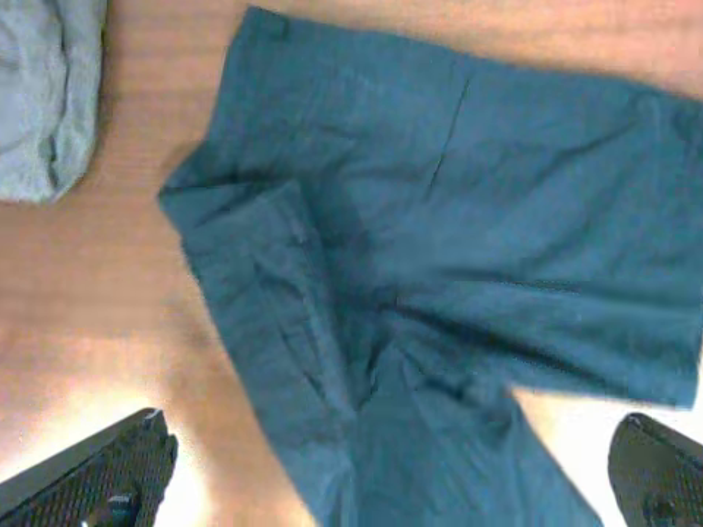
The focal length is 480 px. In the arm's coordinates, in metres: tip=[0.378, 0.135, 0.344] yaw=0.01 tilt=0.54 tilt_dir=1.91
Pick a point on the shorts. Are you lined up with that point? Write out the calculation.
Shorts: at (467, 264)
Spot straight below the gripper: (464, 331)
Gap right in the picture ≈ 0.004 m
Gap up in the picture ≈ 0.063 m
Picture right, in the arm's axes = (cos(yaw), sin(yaw)) = (cos(0.01), sin(0.01)) = (1.000, 0.010)
Picture up, in the arm's axes = (-sin(yaw), cos(yaw)) = (-0.010, 1.000)
Move = gap right · picture right + gap up · picture up = 0.004 · (1.000, 0.010) + 0.063 · (-0.010, 1.000) = (0.003, 0.063) m
New position = tip + move = (0.378, 0.135) + (0.003, 0.063) = (0.381, 0.198) m
Distance to move = √(0.003² + 0.063²) = 0.063 m
Lined up (within 0.02 m)? 0.063 ≥ 0.02, so no
